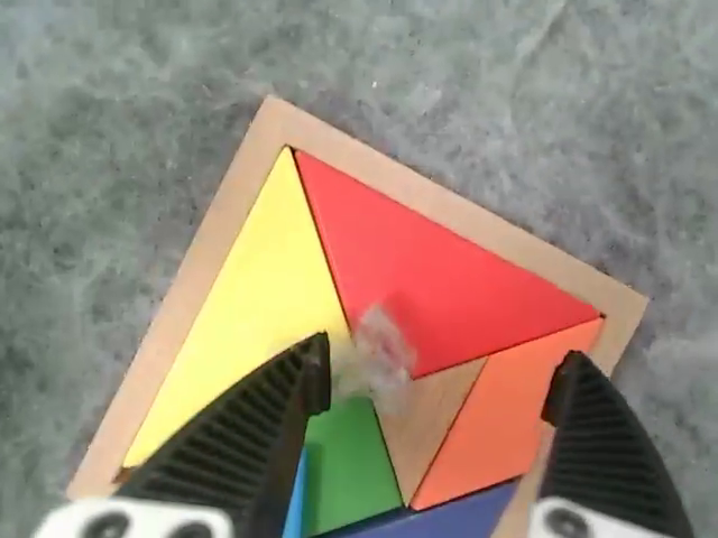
the square wooden tray at (219, 241) depth from viewpoint = 13.7 cm
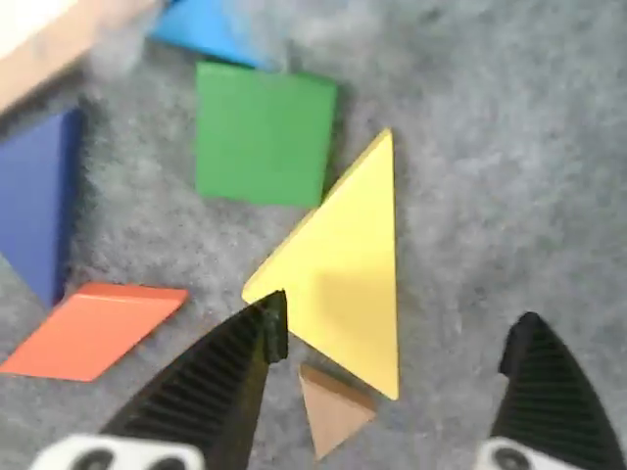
the yellow triangle at (348, 269) depth from viewpoint = 14.0 cm
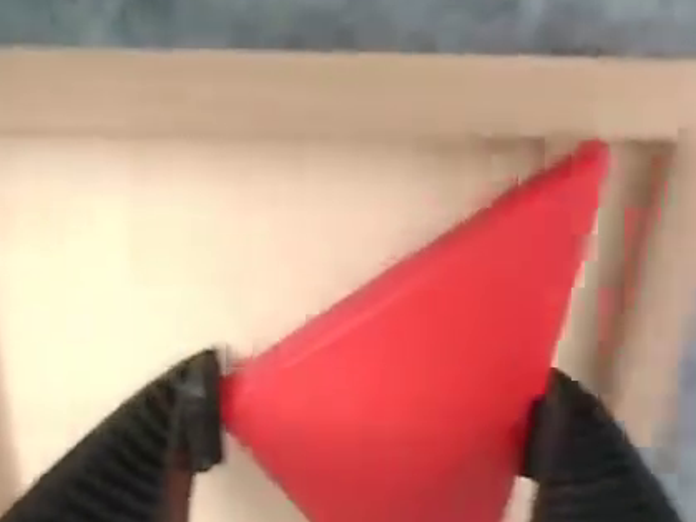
the red triangle at (414, 401) depth from viewpoint = 12.6 cm
